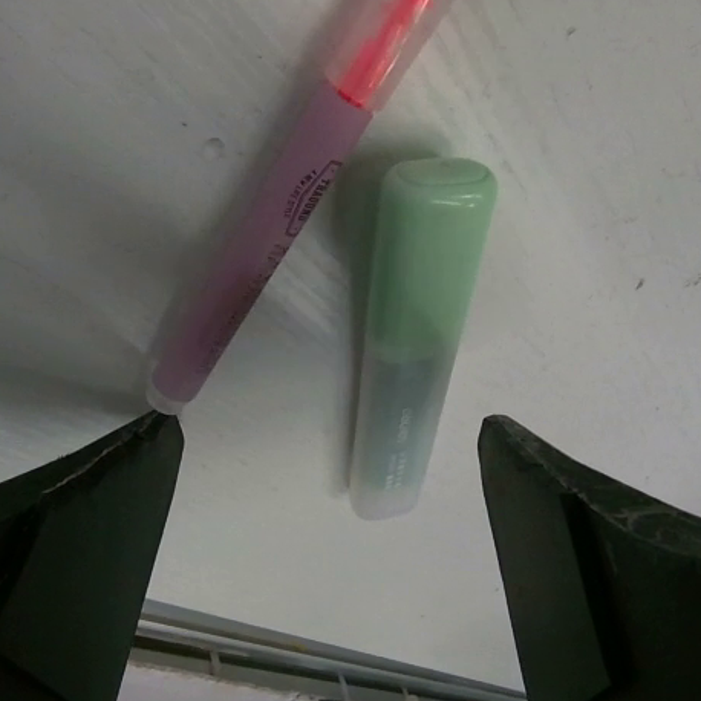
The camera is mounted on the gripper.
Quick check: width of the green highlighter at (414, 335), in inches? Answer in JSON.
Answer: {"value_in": 0.9}
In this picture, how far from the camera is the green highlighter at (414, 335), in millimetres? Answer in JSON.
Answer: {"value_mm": 136}
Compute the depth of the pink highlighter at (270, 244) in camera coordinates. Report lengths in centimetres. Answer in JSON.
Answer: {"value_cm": 12.3}
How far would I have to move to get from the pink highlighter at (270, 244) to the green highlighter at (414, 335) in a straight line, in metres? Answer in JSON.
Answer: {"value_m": 0.038}
